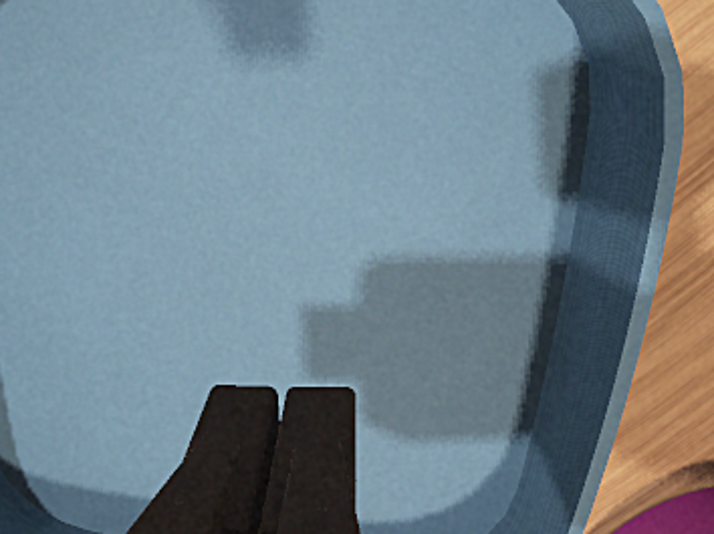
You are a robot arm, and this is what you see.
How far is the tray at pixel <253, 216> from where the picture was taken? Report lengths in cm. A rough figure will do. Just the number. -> 16
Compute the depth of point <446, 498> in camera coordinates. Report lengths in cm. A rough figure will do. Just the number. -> 19
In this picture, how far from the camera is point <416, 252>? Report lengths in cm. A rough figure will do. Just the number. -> 17
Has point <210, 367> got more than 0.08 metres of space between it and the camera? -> yes
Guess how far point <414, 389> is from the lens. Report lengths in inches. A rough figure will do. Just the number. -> 7
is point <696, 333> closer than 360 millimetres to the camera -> yes
